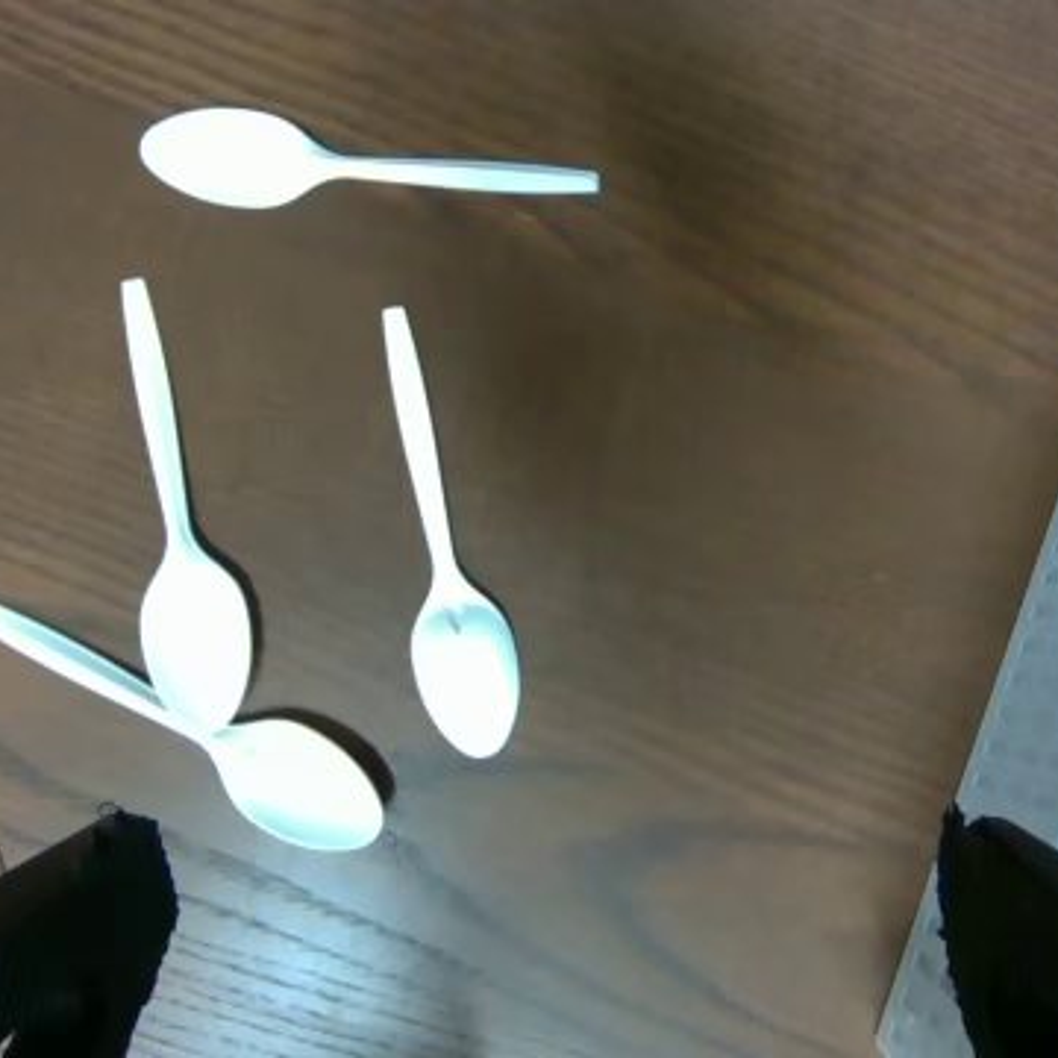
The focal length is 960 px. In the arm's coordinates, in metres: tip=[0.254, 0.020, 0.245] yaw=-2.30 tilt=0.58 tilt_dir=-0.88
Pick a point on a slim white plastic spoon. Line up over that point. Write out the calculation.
Slim white plastic spoon: pixel (298, 789)
Spot straight below the gripper: (475, 701)
Error right in the picture ≈ -0.062 m
Error up in the picture ≈ -0.031 m
Picture right, in the arm's axes = (cos(yaw), sin(yaw)) = (cos(-2.30), sin(-2.30)) = (-0.666, -0.746)
Picture up, in the arm's axes = (-sin(yaw), cos(yaw)) = (0.746, -0.666)
Move = error right × picture right + error up × picture up = -0.062 × (-0.666, -0.746) + (-0.031) × (0.746, -0.666) = (0.018, 0.067) m
Goal = tip + move = (0.254, 0.020) + (0.018, 0.067) = (0.272, 0.087) m
Length of the move = √(0.018² + 0.067²) = 0.069 m
Lined up before the move (within 0.02 m)? 0.069 ≥ 0.02, so no
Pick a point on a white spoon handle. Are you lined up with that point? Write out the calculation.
White spoon handle: pixel (136, 307)
Spot straight below the gripper: (475, 701)
Error right in the picture ≈ -0.128 m
Error up in the picture ≈ 0.143 m
Picture right, in the arm's axes = (cos(yaw), sin(yaw)) = (cos(-2.30), sin(-2.30)) = (-0.666, -0.746)
Picture up, in the arm's axes = (-sin(yaw), cos(yaw)) = (0.746, -0.666)
Move = error right × picture right + error up × picture up = -0.128 × (-0.666, -0.746) + 0.143 × (0.746, -0.666) = (0.192, 0.000) m
Goal = tip + move = (0.254, 0.020) + (0.192, 0.000) = (0.446, 0.020) m
Length of the move = √(0.192² + 0.000²) = 0.192 m
Lined up (within 0.02 m)? 0.192 ≥ 0.02, so no
